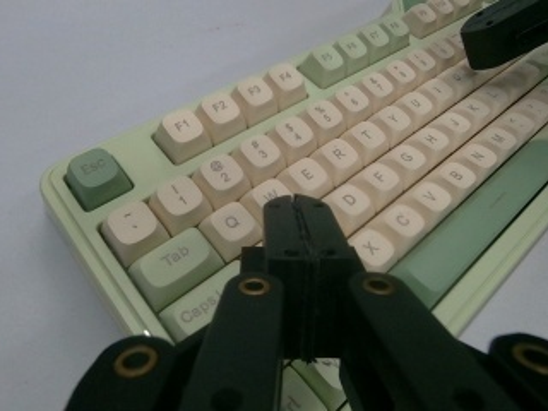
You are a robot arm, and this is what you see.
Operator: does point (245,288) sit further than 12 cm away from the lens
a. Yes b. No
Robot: b
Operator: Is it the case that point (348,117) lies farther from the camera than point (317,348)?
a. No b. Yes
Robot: b
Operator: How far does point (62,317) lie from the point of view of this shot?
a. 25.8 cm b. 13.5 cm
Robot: b
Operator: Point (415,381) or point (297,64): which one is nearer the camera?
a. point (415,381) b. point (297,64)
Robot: a
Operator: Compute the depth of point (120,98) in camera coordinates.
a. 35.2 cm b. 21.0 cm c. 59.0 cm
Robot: b
